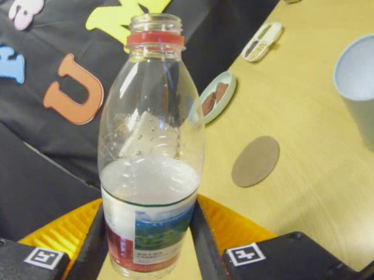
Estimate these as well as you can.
Query: What's the depth of the oval tray near (x=262, y=42) in this frame? Give it in centimeters.
Result: 55.7
Query: Estimate how far from the lens the surface at (x=57, y=147) is. Give it in centimeters.
Result: 94.6
Query: Along the viewing direction, how far away is the small dish near (x=217, y=96)? Give it in centimeters.
Result: 59.2
